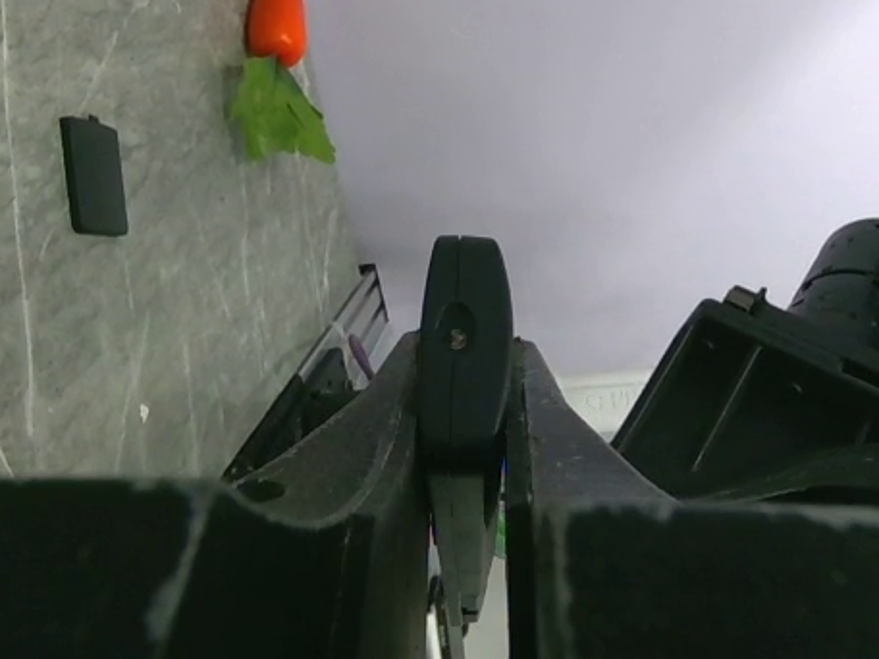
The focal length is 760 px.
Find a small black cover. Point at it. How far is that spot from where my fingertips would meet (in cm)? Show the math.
Where the fingertips would meet: at (478, 353), depth ≈ 14.9 cm
Small black cover: at (89, 143), depth ≈ 37.0 cm
Ahead = object depth - fingertip depth = 37.0 - 14.9 = 22.1 cm
Right of the fingertips ≈ -20.1 cm
Down from the fingertips ≈ -7.7 cm
Distance = √(ahead² + right² + down²) = √(22.1² + (-20.1)² + (-7.7)²) = 30.8 cm
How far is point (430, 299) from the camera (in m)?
0.109
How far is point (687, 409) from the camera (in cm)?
24.1
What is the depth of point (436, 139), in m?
0.802
